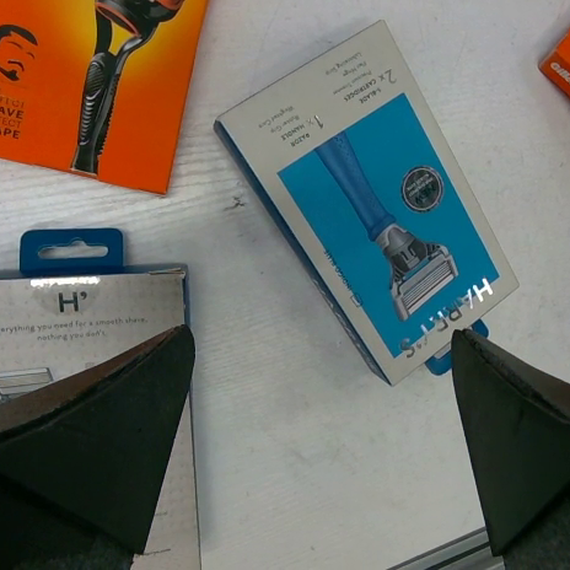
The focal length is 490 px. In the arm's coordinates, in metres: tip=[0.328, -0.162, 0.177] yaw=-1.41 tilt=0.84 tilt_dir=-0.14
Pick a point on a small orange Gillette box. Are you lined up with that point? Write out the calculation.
Small orange Gillette box: at (79, 65)
Where the gripper would land if lowered straight down: (254, 283)
Error right in the picture ≈ -0.091 m
Error up in the picture ≈ 0.114 m
Picture right, in the arm's axes = (cos(yaw), sin(yaw)) = (cos(-1.41), sin(-1.41)) = (0.160, -0.987)
Picture up, in the arm's axes = (-sin(yaw), cos(yaw)) = (0.987, 0.160)
Move = error right · picture right + error up · picture up = -0.091 · (0.160, -0.987) + 0.114 · (0.987, 0.160) = (0.098, 0.108) m
New position = tip + move = (0.328, -0.162) + (0.098, 0.108) = (0.426, -0.054) m
Length of the move = √(0.098² + 0.108²) = 0.146 m
Lined up (within 0.02 m)? 0.146 ≥ 0.02, so no
